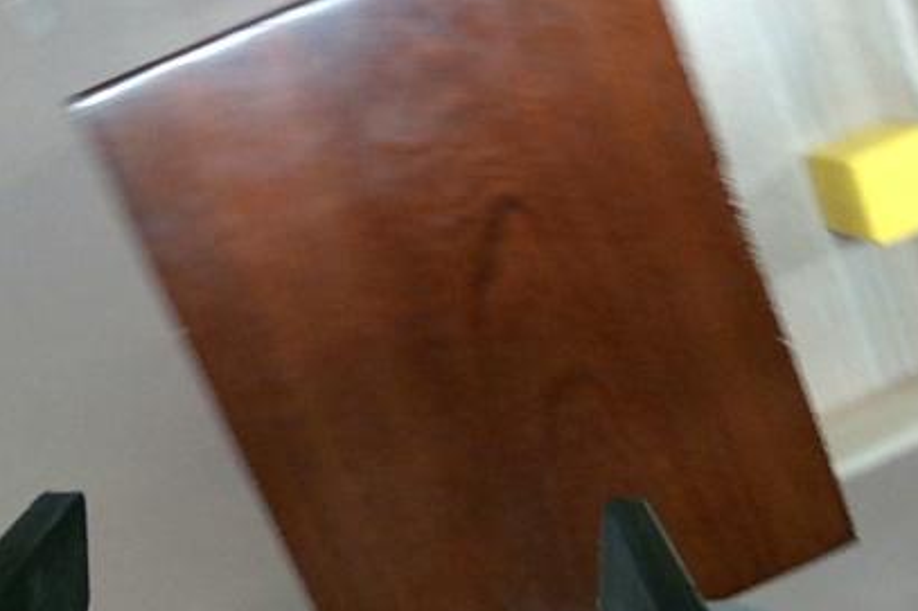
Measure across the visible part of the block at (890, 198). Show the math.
Real size ≈ 6.4 cm
Edges: (866, 127), (904, 240)
Size in pixels = √((904 − 866)² + (240 − 127)²) = 119 px
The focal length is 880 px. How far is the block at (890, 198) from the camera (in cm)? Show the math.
Distance = focal length × real size ÷ size in pixels = 880 × 6.4 ÷ 119 = 47.3 cm
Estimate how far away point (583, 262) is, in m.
0.395
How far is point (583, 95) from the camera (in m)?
0.384
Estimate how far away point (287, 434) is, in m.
0.396
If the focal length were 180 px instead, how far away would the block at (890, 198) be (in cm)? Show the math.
Distance = focal length × real size ÷ size in pixels = 180 × 6.4 ÷ 119 = 9.7 cm
